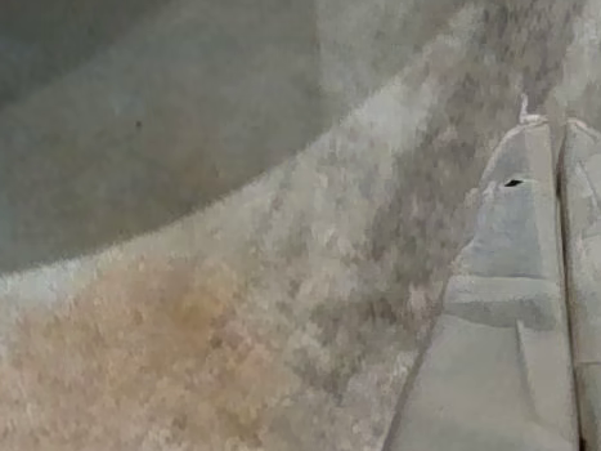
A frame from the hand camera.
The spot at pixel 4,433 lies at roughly 26.0 in from the camera.
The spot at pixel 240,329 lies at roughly 24.6 in from the camera.
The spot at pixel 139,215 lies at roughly 25.4 in from the camera.
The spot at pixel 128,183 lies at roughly 25.5 in from the camera.
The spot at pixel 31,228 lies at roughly 26.1 in from the camera.
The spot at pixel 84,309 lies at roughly 25.6 in from the camera.
